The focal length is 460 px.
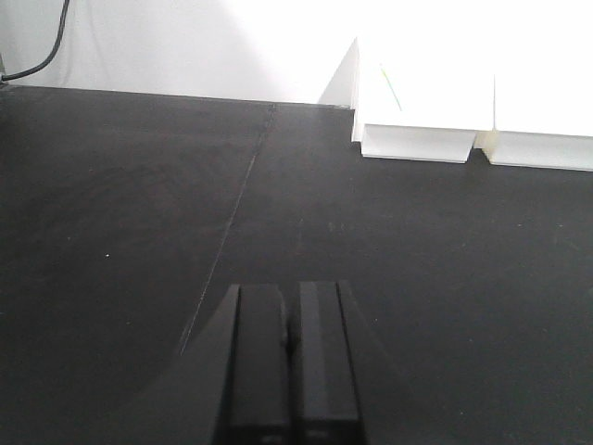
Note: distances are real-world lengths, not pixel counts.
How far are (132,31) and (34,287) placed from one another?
20.12 inches

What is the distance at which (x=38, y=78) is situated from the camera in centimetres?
78.5

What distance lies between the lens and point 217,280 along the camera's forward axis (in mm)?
374

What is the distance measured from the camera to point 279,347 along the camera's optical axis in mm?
89

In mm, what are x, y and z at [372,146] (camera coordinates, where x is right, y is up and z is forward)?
(107, 71, 574)

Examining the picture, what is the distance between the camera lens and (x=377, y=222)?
0.453 meters

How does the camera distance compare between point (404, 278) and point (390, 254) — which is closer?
point (404, 278)

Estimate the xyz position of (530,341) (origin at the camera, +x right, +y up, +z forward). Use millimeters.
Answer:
(172, -98, 326)

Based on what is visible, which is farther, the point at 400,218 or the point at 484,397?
the point at 400,218

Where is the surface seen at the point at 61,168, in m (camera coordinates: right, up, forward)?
(-0.263, 0.040, 0.536)

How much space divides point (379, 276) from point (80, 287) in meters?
0.241

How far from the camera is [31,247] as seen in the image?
1.324 ft

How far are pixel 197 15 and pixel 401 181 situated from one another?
425 millimetres

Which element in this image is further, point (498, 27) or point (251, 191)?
point (498, 27)

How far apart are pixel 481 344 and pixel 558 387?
0.165 feet

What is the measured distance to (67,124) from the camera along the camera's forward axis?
2.132 ft

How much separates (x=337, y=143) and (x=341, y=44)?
0.640 feet

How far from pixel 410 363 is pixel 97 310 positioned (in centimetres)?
22.7

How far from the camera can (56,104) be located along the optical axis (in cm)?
72.0

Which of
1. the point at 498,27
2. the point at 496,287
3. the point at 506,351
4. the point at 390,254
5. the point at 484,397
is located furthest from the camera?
the point at 498,27

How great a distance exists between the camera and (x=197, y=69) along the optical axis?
759 millimetres

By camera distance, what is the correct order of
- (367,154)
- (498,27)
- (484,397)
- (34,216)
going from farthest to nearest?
(498,27), (367,154), (34,216), (484,397)

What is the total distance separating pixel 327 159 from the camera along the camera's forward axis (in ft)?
1.890
